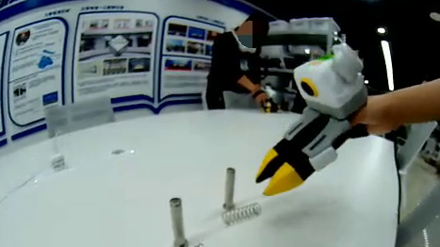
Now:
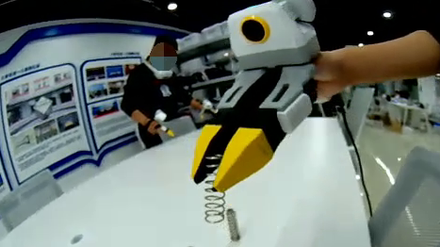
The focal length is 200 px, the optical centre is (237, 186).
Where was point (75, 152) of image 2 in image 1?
[138, 94]
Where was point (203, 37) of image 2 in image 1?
[289, 26]
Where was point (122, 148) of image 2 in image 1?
[184, 104]
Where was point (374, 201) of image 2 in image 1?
hidden
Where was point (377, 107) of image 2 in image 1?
[436, 152]
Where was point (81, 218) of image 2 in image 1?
[128, 140]
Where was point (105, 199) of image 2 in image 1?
[157, 133]
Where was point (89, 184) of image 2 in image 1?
[144, 120]
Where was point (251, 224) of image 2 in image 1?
hidden
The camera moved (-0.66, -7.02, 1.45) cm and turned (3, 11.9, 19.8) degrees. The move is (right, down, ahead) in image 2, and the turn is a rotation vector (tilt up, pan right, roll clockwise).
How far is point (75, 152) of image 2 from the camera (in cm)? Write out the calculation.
Same point in image 1: (138, 94)
Lens distortion: too large to triangulate
Depth by eye ≈ 158.9 cm
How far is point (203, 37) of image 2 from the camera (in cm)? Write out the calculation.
Same point in image 1: (289, 26)
Lens distortion: too large to triangulate
Depth by eye ≈ 202.0 cm
